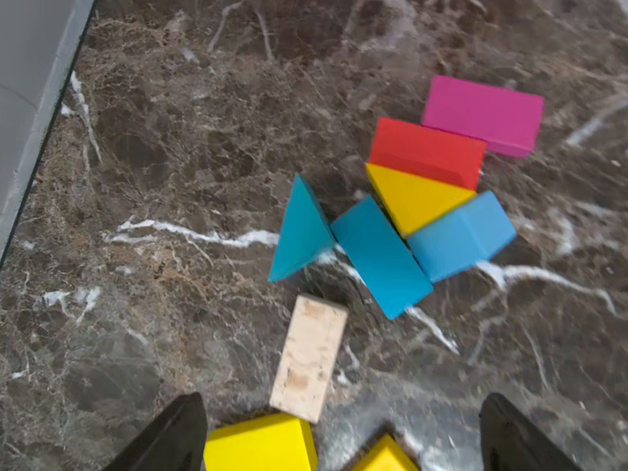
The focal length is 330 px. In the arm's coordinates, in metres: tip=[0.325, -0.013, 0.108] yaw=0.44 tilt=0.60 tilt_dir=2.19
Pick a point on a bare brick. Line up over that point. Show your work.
Bare brick: pixel (309, 357)
Spot straight below the gripper: (359, 340)
Gap right in the picture ≈ -0.027 m
Gap up in the picture ≈ -0.007 m
Picture right, in the arm's axes = (cos(yaw), sin(yaw)) = (cos(0.44), sin(0.44)) = (0.905, 0.426)
Picture up, in the arm's axes = (-sin(yaw), cos(yaw)) = (-0.426, 0.905)
Move = gap right × picture right + gap up × picture up = -0.027 × (0.905, 0.426) + (-0.007) × (-0.426, 0.905) = (-0.021, -0.018) m
Target = tip + move = (0.325, -0.013) + (-0.021, -0.018) = (0.304, -0.031) m
Length of the move = √((-0.021)² + (-0.018)²) = 0.028 m
Lined up before moving (within 0.02 m)? 0.028 ≥ 0.02, so no
